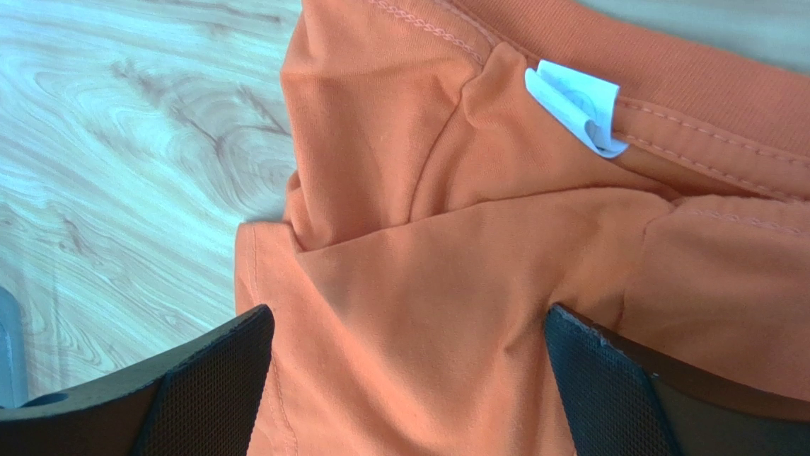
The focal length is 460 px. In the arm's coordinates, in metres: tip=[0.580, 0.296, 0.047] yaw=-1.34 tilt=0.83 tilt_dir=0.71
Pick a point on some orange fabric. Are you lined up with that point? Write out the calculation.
Orange fabric: pixel (463, 221)
Spot straight below the gripper: (425, 299)
Gap right in the image ≈ 0.012 m
Gap up in the image ≈ 0.027 m
Image right, in the arm's axes = (cos(yaw), sin(yaw)) = (cos(-1.34), sin(-1.34)) = (0.229, -0.973)
Image up, in the arm's axes = (-sin(yaw), cos(yaw)) = (0.973, 0.229)
Move = gap right × image right + gap up × image up = 0.012 × (0.229, -0.973) + 0.027 × (0.973, 0.229) = (0.029, -0.005) m
Target = tip + move = (0.580, 0.296) + (0.029, -0.005) = (0.609, 0.291) m
Length of the move = √(0.029² + (-0.005)²) = 0.029 m
Lined up (within 0.02 m)? 0.029 ≥ 0.02, so no
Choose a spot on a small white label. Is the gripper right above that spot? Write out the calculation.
Small white label: pixel (576, 96)
Spot straight below the gripper: (425, 299)
Gap right in the image ≈ 0.047 m
Gap up in the image ≈ 0.063 m
Image right, in the arm's axes = (cos(yaw), sin(yaw)) = (cos(-1.34), sin(-1.34)) = (0.229, -0.973)
Image up, in the arm's axes = (-sin(yaw), cos(yaw)) = (0.973, 0.229)
Move = gap right × image right + gap up × image up = 0.047 × (0.229, -0.973) + 0.063 × (0.973, 0.229) = (0.072, -0.031) m
Target = tip + move = (0.580, 0.296) + (0.072, -0.031) = (0.652, 0.265) m
Length of the move = √(0.072² + (-0.031)²) = 0.078 m
Lined up (within 0.02 m)? 0.078 ≥ 0.02, so no
